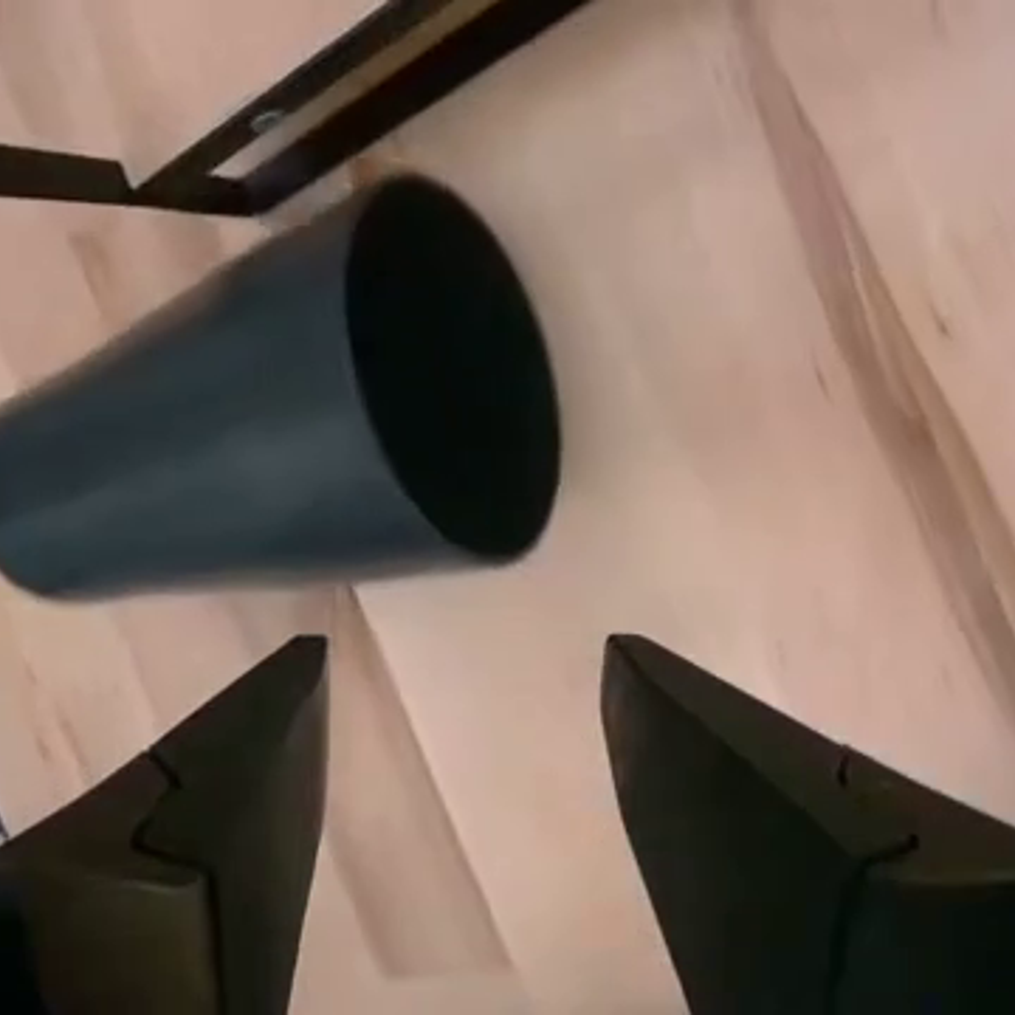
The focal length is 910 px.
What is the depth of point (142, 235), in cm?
25.9
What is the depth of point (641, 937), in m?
0.229
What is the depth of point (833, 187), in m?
0.175
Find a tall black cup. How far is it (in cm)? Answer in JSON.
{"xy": [303, 432], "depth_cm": 15.5}
